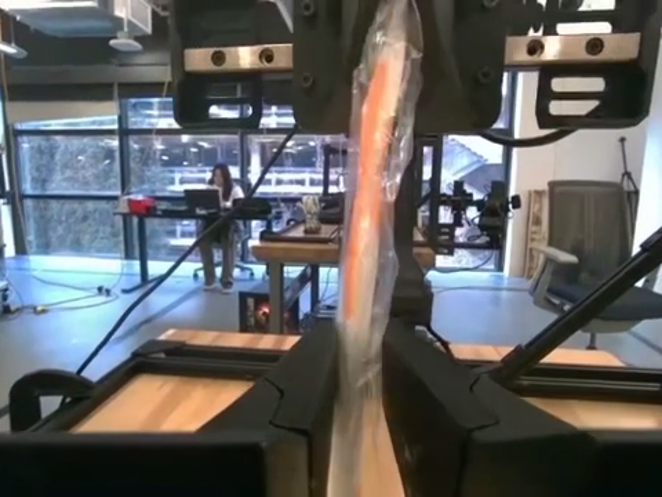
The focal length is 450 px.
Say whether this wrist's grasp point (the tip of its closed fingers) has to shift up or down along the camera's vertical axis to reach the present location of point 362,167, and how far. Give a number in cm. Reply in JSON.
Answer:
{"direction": "up", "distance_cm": 3.9}

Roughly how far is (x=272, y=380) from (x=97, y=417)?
0.536 m

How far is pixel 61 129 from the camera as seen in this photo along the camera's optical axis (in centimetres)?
461.6

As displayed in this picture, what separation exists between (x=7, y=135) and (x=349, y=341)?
5824mm

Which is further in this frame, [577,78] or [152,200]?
[152,200]

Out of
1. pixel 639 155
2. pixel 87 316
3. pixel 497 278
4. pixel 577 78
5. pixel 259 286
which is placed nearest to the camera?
pixel 577 78

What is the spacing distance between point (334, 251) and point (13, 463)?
5.936 ft

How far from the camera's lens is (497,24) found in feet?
0.498

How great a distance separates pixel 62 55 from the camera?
4.498 meters

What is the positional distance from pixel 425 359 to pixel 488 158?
4.642 m

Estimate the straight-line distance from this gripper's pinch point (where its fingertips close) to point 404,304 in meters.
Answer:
0.466

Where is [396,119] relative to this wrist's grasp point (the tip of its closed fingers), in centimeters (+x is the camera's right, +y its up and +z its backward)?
(0.9, 5.1, 0.3)

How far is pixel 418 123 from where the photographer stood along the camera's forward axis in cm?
15.7

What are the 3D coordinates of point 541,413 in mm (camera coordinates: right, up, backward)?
(30, -23, -64)

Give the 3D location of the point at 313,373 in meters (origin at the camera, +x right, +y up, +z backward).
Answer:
(-0.003, -0.021, -0.074)

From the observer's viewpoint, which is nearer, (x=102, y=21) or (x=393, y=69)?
(x=393, y=69)

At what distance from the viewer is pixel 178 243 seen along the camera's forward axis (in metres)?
4.548

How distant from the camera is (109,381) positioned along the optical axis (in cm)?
56.2

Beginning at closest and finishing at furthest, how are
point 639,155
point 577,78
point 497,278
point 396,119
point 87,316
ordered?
1. point 396,119
2. point 577,78
3. point 87,316
4. point 639,155
5. point 497,278

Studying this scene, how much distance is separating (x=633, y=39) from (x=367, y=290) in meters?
0.143

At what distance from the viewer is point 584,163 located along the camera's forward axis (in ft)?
12.907

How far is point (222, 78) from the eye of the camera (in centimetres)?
18.7

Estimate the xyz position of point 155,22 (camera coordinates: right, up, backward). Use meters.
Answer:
(-1.762, 2.257, -4.410)

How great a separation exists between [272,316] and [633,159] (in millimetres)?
3515

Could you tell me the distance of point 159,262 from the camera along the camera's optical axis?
15.057 feet

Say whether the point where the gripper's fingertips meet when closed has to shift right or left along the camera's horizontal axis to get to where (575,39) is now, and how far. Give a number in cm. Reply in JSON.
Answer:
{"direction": "right", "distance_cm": 8.2}

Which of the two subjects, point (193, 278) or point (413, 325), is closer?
point (413, 325)
